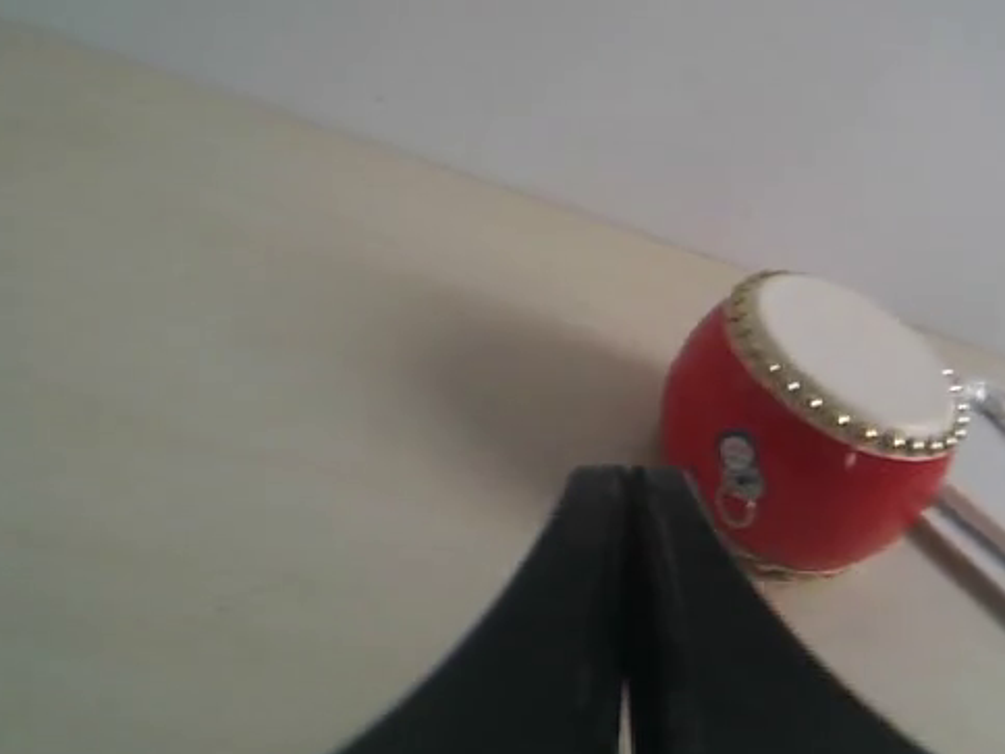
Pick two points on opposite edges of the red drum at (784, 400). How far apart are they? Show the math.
Real span ≈ 13.3 cm
Opposite edges: (703, 319), (909, 525)
Span in the image = √((909 - 703)² + (525 - 319)²) = 291 px
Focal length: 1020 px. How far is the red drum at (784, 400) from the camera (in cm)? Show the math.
Depth = focal length · real span / span in the image = 1020 · 13.3 / 291 = 46.6 cm
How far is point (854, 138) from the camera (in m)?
0.679
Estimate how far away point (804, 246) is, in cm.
72.9
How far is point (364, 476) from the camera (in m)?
0.442
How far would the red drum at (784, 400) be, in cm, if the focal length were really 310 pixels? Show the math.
Depth = focal length · real span / span in the image = 310 · 13.3 / 291 = 14.2 cm
